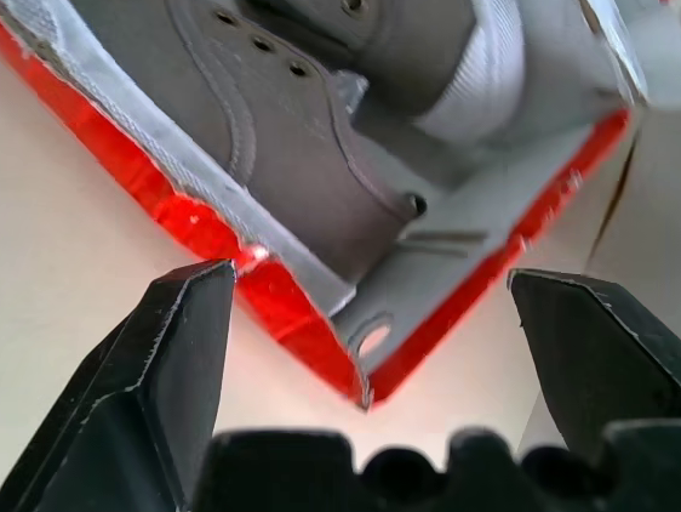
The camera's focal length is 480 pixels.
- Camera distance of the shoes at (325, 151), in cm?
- Estimated at 14.6 centimeters.
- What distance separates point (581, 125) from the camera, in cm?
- Estimated at 18.0 centimeters.
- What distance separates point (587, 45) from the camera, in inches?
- The depth is 6.3 inches.
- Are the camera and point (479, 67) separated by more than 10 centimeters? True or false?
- True
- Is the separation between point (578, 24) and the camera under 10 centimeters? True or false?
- False
